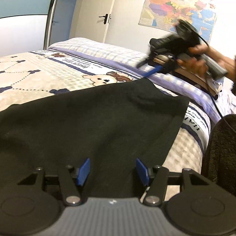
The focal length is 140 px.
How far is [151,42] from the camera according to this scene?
0.616 m

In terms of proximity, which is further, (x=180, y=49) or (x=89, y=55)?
(x=89, y=55)

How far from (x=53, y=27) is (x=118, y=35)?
2.255 meters

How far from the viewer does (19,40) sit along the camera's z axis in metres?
1.101

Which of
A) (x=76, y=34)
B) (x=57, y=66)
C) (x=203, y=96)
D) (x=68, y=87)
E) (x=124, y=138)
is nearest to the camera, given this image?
(x=124, y=138)

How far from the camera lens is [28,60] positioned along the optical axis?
645mm

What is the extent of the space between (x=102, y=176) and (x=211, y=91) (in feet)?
1.998

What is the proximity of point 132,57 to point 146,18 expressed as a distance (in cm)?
134.8

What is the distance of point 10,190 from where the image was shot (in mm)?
49

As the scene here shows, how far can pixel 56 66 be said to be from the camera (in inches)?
23.34

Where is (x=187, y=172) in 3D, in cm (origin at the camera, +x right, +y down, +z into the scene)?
(5.0, 3.8, 8.3)

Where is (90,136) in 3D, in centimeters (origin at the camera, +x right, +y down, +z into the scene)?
(-4.4, 2.8, 20.9)

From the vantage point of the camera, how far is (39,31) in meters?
1.252

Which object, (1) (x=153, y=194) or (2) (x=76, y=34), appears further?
(2) (x=76, y=34)

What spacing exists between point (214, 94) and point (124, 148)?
0.564 m

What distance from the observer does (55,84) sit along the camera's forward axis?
400 millimetres

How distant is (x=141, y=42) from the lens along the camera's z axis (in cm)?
169.1
